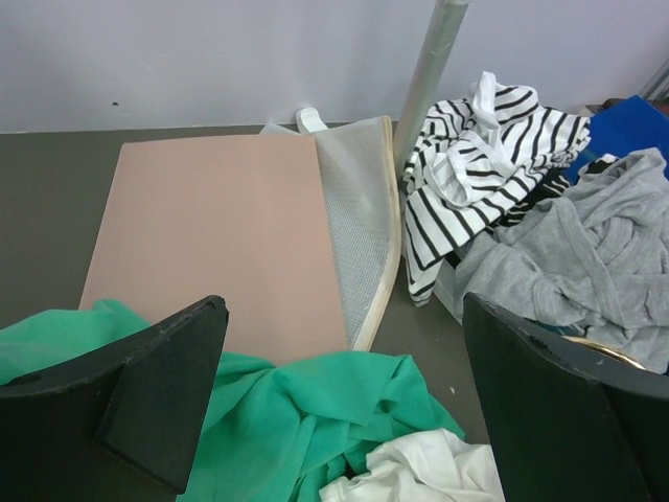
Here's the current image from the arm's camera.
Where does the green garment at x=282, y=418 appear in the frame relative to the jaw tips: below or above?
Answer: The green garment at x=282, y=418 appears below the jaw tips in the frame.
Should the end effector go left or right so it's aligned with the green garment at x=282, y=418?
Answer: Left, that's it.
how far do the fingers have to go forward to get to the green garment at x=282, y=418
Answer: Roughly 1.0 cm ahead of the tips.
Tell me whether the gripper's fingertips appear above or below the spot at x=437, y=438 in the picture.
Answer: In the picture, the gripper's fingertips are above the spot at x=437, y=438.
